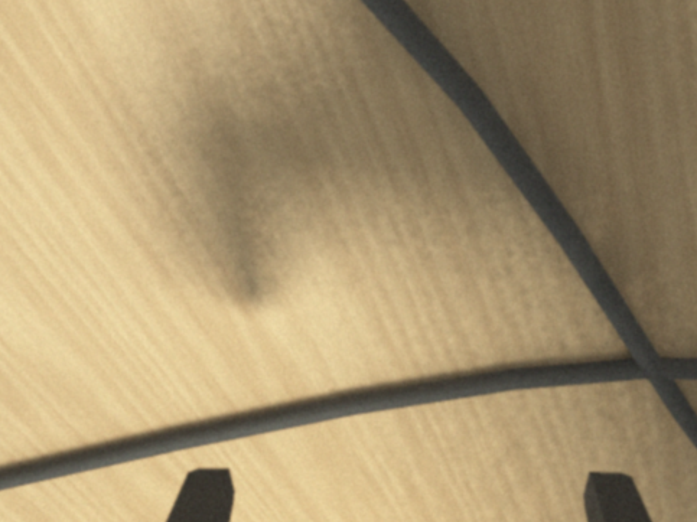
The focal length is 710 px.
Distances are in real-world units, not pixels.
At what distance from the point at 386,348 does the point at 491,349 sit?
0.023 m

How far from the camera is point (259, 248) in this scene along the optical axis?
13.6 centimetres

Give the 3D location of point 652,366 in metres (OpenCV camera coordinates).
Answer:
(0.064, 0.022, 0.146)

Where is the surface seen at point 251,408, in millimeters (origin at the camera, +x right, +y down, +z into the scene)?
(-22, 34, 164)

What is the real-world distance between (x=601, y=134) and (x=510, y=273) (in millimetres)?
33

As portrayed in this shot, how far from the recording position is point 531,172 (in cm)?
12.0

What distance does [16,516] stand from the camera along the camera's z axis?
19.1 cm

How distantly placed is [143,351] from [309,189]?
0.055 m

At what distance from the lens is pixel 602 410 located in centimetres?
16.2

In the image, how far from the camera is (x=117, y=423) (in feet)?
0.550

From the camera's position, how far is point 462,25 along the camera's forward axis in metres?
0.109

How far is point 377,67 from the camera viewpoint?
0.373 feet

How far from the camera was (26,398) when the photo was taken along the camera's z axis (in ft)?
0.535

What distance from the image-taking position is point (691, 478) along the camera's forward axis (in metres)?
0.177

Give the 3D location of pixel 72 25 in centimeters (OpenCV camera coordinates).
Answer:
(-4.2, -3.6, 11.1)
